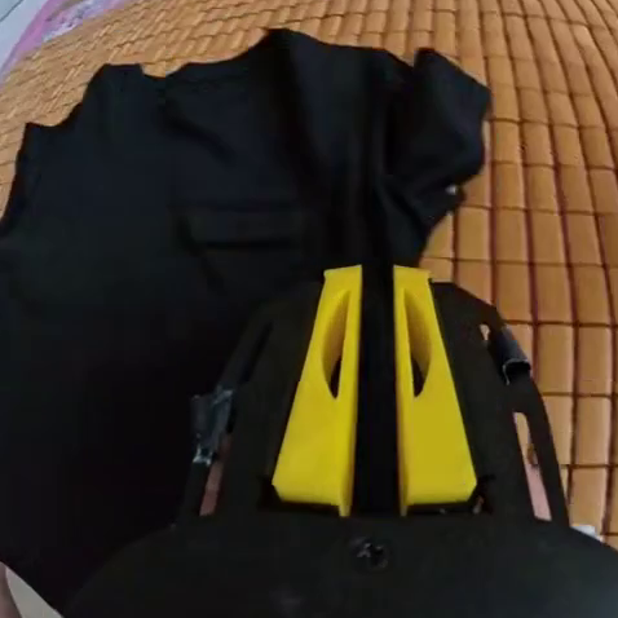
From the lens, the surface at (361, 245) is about 22.8 cm away.
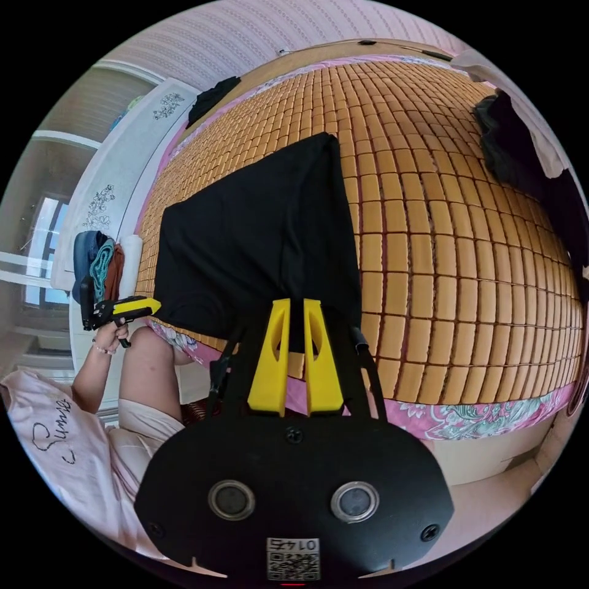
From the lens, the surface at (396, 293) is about 14.8 cm away.
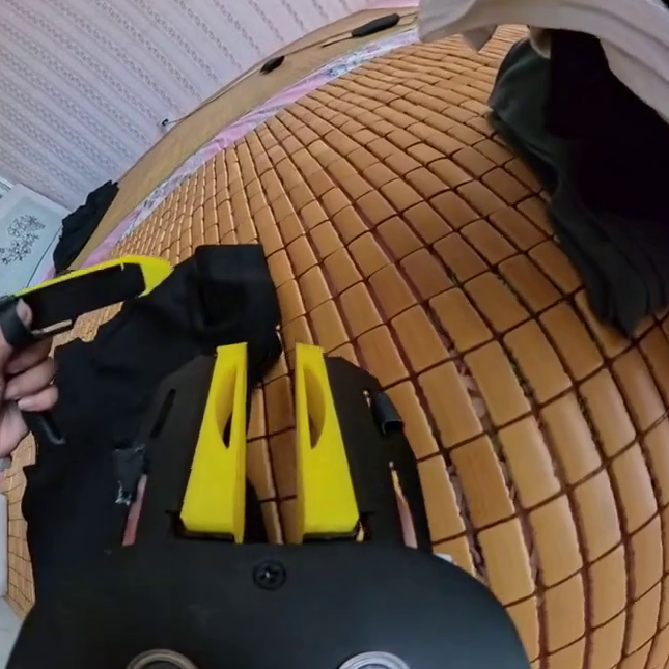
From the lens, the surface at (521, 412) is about 12.7 cm away.
